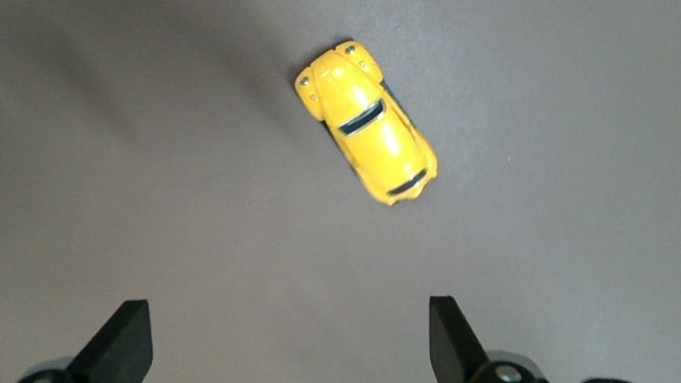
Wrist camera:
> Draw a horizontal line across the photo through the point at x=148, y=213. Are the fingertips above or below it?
below
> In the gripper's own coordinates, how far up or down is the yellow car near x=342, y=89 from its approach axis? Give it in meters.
up: 0.071 m
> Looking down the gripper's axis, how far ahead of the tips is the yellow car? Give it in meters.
about 0.089 m
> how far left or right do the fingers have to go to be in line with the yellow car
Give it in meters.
right: 0.022 m
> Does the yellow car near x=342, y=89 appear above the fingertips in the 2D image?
yes
